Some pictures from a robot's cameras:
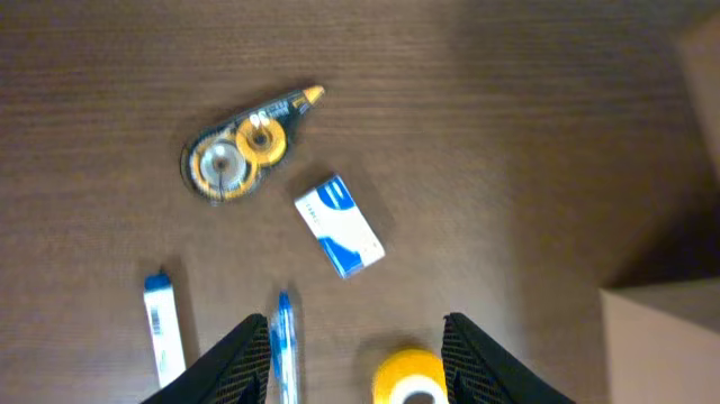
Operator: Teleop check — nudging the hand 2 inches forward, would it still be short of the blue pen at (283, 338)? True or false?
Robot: true
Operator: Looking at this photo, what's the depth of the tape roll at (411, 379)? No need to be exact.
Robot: 8 inches
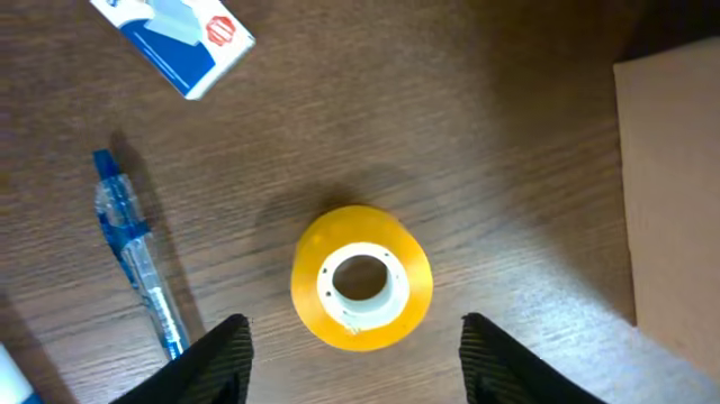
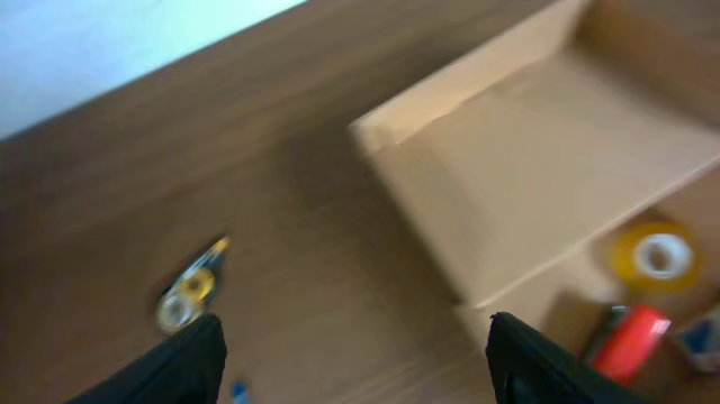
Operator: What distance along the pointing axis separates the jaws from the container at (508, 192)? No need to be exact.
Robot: 6 inches
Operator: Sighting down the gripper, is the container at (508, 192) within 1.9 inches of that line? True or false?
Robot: false
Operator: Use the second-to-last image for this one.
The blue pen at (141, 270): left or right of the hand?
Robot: left
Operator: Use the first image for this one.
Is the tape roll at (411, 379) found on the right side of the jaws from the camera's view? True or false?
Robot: true
